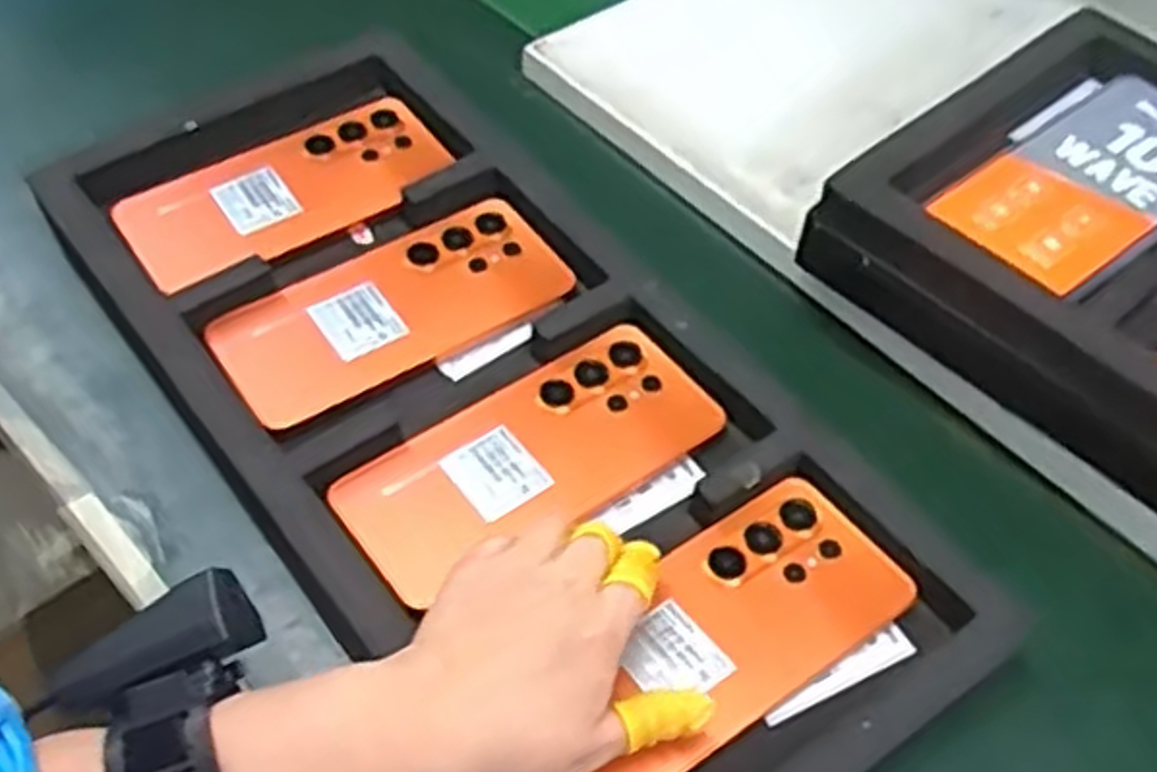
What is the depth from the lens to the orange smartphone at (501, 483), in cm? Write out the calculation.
Edges: (362, 552), (688, 372)
Actual span across the view ≈ 16.5 cm
Span in pixels = √((688 - 362)² + (552 - 372)²) = 372 px
Focal length ≈ 1140 px
Depth = focal length · actual span / span in pixels = 1140 · 16.5 / 372 = 50.6 cm
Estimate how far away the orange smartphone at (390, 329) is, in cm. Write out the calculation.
Edges: (230, 383), (545, 240)
Actual span across the view ≈ 16.8 cm
Span in pixels = √((545 - 230)² + (383 - 240)²) = 346 px
Depth = focal length · actual span / span in pixels = 1140 · 16.8 / 346 = 55.4 cm
